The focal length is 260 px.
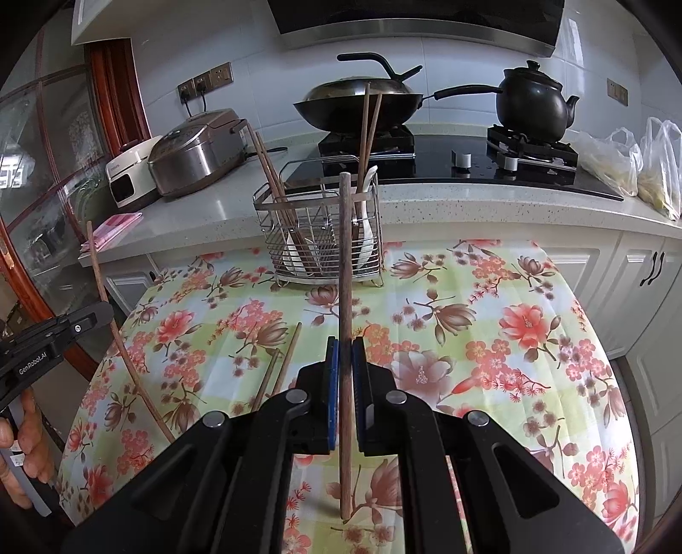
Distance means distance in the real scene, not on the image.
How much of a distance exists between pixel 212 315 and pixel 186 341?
0.062 m

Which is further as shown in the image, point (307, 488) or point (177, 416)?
point (177, 416)

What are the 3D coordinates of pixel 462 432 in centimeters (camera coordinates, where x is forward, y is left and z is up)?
(6.2, -3.5, -4.4)

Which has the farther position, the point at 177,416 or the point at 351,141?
the point at 351,141

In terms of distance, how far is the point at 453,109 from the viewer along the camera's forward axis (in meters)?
0.723

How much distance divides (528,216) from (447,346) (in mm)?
268

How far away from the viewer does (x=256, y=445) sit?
5.5 cm

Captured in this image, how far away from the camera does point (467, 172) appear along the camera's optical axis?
0.419 metres

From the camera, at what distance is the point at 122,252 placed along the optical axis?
496 millimetres

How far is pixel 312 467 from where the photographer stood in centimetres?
20.0

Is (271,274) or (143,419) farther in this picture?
(271,274)

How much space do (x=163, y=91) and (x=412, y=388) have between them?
1.328 meters

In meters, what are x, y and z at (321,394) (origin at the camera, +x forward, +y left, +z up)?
(0.080, 0.007, -0.037)

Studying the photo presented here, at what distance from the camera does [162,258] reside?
533mm

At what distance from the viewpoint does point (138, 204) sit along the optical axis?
26.76 inches

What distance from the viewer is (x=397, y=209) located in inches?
14.80

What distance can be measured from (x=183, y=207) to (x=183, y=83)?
67.9 cm
